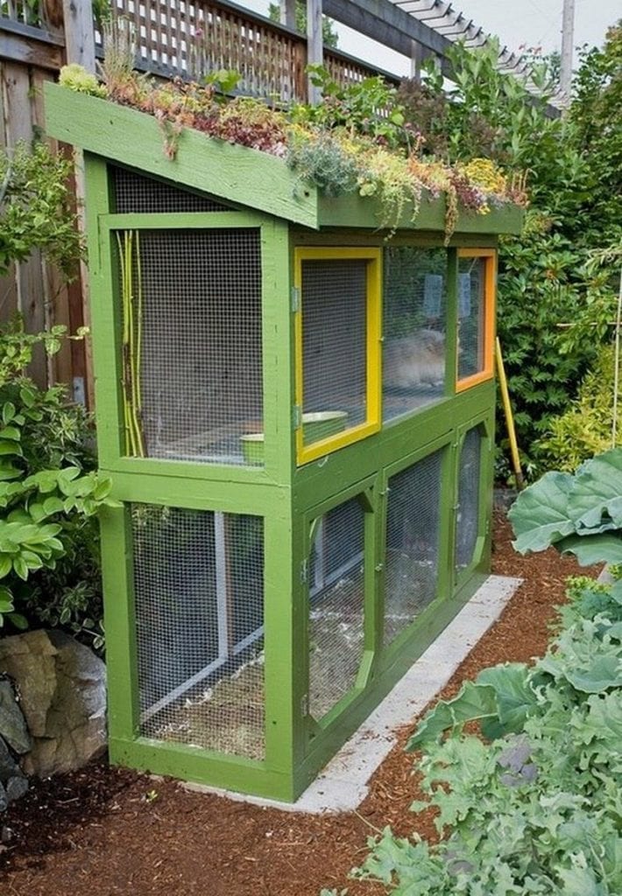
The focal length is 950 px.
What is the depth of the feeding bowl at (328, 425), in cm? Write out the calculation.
Edge pixels: (302, 425), (348, 425)
Actual size: about 15.0 cm
Apparent size = 348 - 302 = 46 px
Depth = focal length * actual size / apparent size = 950 * 15.0 / 46 = 309.8 cm
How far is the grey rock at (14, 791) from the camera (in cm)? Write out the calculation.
Edge pixels: (11, 776), (11, 803)
Actual size: about 8.5 cm
Apparent size = 803 - 776 = 27 px
Depth = focal length * actual size / apparent size = 950 * 8.5 / 27 = 299.1 cm
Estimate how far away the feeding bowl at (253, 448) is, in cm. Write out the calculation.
Edge pixels: (252, 433), (252, 464)
Actual size: about 9.6 cm
Apparent size = 464 - 433 = 31 px
Depth = focal length * actual size / apparent size = 950 * 9.6 / 31 = 294.2 cm
